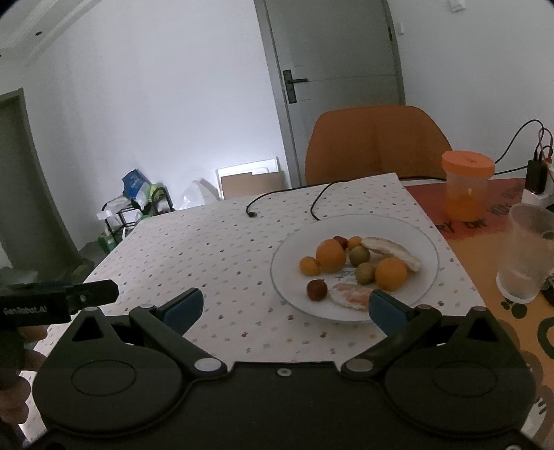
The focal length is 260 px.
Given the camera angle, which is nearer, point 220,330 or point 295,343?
point 295,343

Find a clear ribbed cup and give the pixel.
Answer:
(526,253)

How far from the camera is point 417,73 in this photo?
115.1cm

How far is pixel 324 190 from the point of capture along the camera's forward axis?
0.569 metres

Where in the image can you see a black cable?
(270,192)

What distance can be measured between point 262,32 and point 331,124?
1.132 m

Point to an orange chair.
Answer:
(376, 141)

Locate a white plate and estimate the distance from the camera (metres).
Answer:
[412, 235], 0.316 metres

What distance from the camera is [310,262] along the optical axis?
0.325 meters

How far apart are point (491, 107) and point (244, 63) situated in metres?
1.445

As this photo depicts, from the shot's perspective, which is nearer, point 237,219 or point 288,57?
point 237,219

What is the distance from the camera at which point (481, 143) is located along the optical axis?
0.780 meters

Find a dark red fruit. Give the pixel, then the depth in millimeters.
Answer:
(316, 288), 284 millimeters

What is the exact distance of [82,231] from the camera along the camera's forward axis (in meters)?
2.198

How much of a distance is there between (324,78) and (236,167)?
2.824 feet

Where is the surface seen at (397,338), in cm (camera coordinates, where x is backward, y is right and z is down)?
(-6.7, 3.4, 3.2)

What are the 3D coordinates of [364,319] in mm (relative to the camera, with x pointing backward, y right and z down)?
(-222, 73, 83)

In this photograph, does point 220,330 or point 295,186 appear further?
point 295,186

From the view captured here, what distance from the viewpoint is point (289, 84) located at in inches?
58.03

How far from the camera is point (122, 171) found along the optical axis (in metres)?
1.856

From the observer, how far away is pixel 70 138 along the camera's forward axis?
1698 millimetres

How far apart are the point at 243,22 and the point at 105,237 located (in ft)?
6.610

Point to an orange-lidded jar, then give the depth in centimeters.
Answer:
[466,186], 34.0 centimeters
